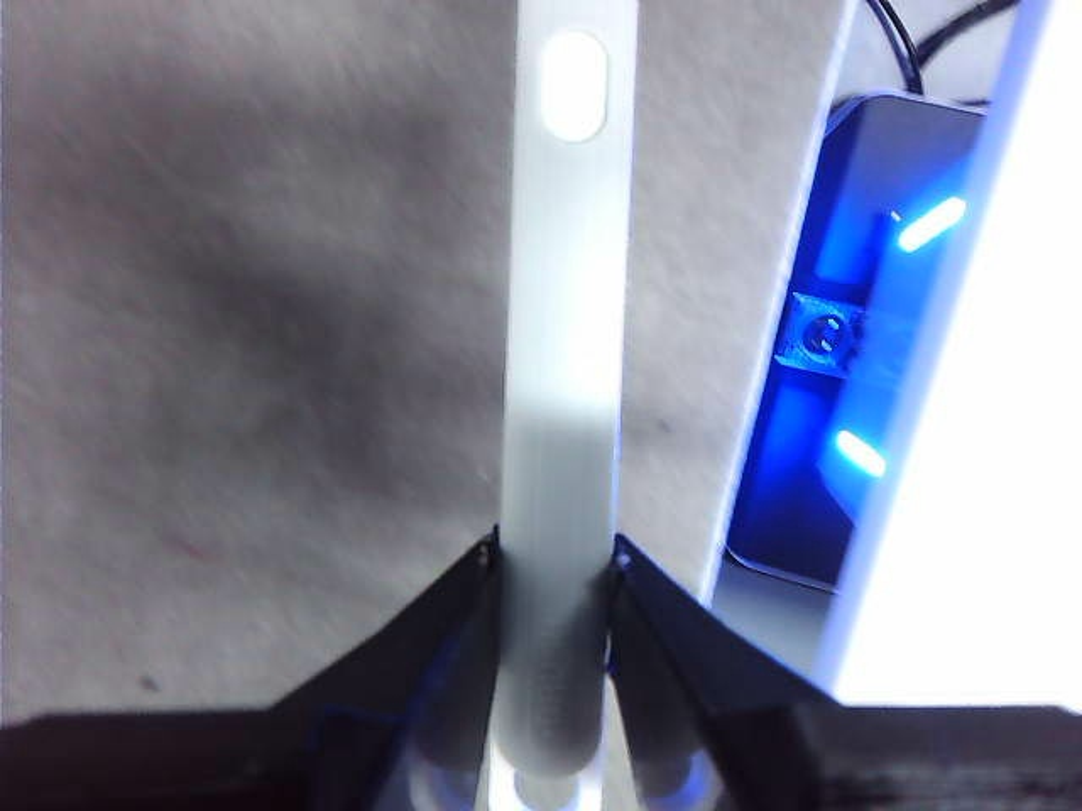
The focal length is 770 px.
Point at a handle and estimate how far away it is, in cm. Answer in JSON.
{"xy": [573, 304], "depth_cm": 11.4}
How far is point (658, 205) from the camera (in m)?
0.210
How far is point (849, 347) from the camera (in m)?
0.869
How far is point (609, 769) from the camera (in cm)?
22.0
